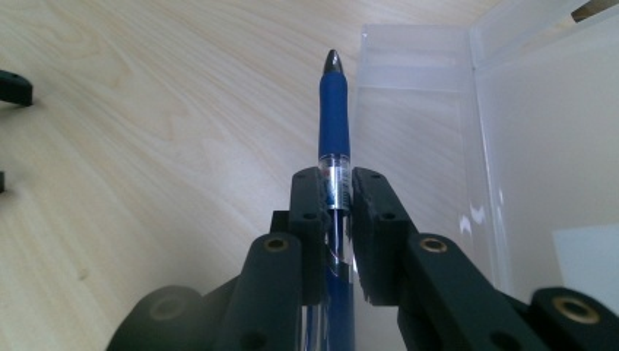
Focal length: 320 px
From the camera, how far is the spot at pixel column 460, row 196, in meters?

0.176 m

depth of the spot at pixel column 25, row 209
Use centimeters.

19.9 cm

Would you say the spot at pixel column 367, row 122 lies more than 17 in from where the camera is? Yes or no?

no

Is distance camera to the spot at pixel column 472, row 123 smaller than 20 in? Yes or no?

yes

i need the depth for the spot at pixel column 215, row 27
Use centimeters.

27.5 cm

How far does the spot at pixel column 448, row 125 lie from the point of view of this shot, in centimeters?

20.1 cm

